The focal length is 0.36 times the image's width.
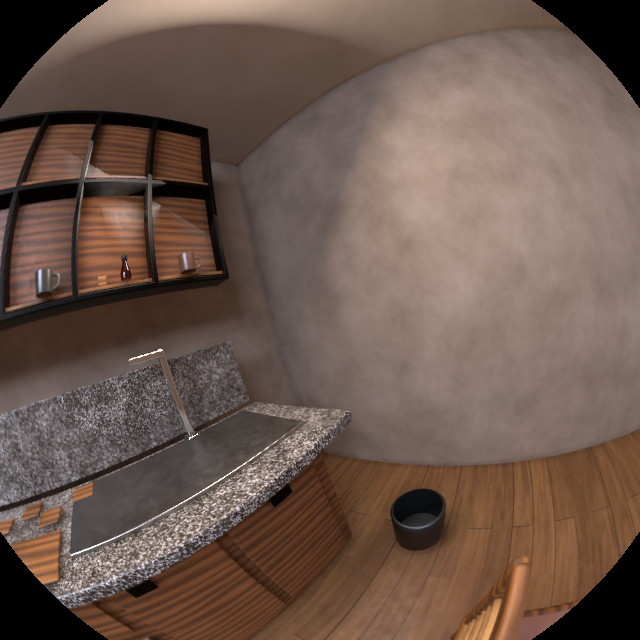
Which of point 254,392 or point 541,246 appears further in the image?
point 254,392

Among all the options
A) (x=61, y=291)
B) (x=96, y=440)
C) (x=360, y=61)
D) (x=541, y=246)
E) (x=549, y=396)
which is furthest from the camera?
(x=360, y=61)

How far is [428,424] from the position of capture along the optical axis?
4.385 feet

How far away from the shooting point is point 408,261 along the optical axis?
1240 mm

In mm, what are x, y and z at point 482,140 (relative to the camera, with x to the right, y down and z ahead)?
(913, -1008, 785)

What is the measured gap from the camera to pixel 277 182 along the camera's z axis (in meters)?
1.668

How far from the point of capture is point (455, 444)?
123.2 cm

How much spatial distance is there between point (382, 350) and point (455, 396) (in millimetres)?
568

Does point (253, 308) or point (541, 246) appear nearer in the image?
point (541, 246)

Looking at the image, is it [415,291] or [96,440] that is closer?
[96,440]

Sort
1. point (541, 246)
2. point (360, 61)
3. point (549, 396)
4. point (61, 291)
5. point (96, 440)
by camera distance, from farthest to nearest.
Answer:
point (360, 61)
point (549, 396)
point (541, 246)
point (96, 440)
point (61, 291)

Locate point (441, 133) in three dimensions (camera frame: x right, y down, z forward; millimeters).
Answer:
(713, -1094, 908)

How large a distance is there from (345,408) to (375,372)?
437 millimetres

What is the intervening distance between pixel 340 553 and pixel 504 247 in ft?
6.233

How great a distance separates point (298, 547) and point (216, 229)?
63.01 inches

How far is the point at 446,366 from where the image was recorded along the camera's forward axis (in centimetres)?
121.7

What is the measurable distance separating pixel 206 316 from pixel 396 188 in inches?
59.49

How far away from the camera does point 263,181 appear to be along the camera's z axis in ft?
5.755

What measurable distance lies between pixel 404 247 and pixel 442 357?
2.244 feet

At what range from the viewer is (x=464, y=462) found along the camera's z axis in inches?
47.20

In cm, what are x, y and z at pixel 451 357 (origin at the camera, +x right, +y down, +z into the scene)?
(77.0, 21.9, 119.1)

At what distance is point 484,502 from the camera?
0.810 meters

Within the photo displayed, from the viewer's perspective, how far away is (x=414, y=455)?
1431 millimetres
